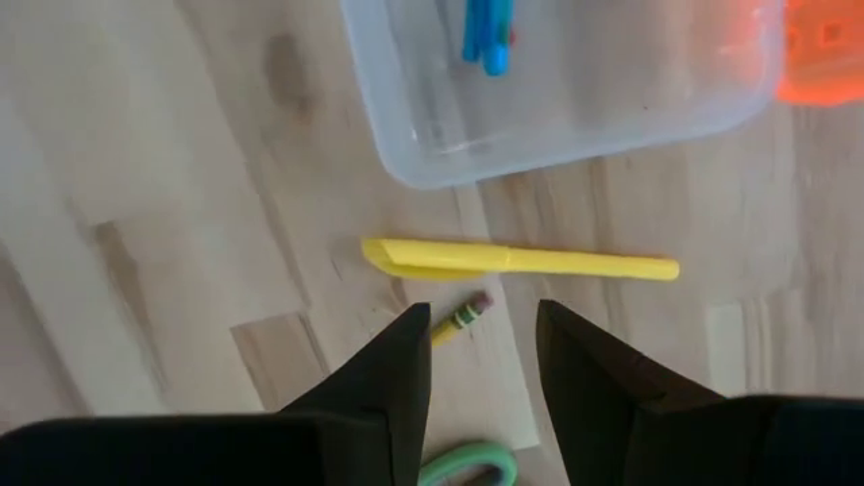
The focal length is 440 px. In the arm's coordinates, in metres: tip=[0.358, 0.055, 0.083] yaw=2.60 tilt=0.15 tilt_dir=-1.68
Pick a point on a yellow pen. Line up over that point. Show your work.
Yellow pen: at (520, 259)
Going straight down, the gripper lands at: (476, 243)
Gap right in the picture ≈ 0.019 m
Gap up in the picture ≈ -0.006 m
Picture right, in the arm's axes = (cos(yaw), sin(yaw)) = (cos(2.60), sin(2.60)) = (-0.857, 0.516)
Picture up, in the arm's axes = (-sin(yaw), cos(yaw)) = (-0.516, -0.857)
Move = gap right × picture right + gap up × picture up = 0.019 × (-0.857, 0.516) + (-0.006) × (-0.516, -0.857) = (-0.013, 0.015) m
Target = tip + move = (0.358, 0.055) + (-0.013, 0.015) = (0.345, 0.070) m
Distance to move = √((-0.013)² + 0.015²) = 0.01985 m
Lined up already (within 0.02 m)? 0.01985 < 0.02, so yes
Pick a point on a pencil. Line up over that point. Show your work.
Pencil: at (459, 320)
Going straight down, the gripper lands at: (476, 243)
Gap right in the picture ≈ -0.007 m
Gap up in the picture ≈ -0.036 m
Picture right, in the arm's axes = (cos(yaw), sin(yaw)) = (cos(2.60), sin(2.60)) = (-0.857, 0.516)
Picture up, in the arm's axes = (-sin(yaw), cos(yaw)) = (-0.516, -0.857)
Move = gap right × picture right + gap up × picture up = -0.007 × (-0.857, 0.516) + (-0.036) × (-0.516, -0.857) = (0.025, 0.027) m
Target = tip + move = (0.358, 0.055) + (0.025, 0.027) = (0.383, 0.082) m
Distance to move = √(0.025² + 0.027²) = 0.037 m
Lined up already (within 0.02 m)? 0.037 ≥ 0.02, so no
